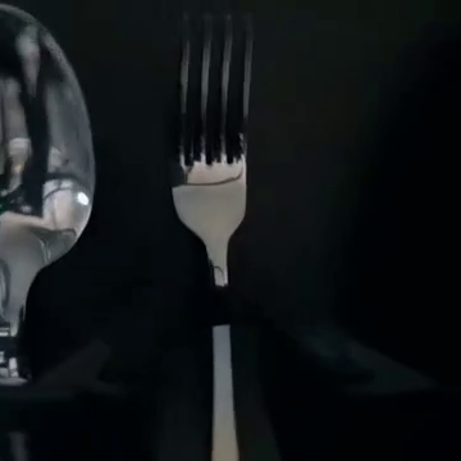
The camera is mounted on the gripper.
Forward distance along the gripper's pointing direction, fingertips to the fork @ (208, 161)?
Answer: approximately 0.6 cm
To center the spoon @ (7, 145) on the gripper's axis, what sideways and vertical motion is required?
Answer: left: 4.9 cm, up: 4.2 cm
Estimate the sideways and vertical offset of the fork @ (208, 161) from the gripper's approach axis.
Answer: left: 0.2 cm, up: 3.7 cm
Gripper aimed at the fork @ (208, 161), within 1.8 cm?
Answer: no
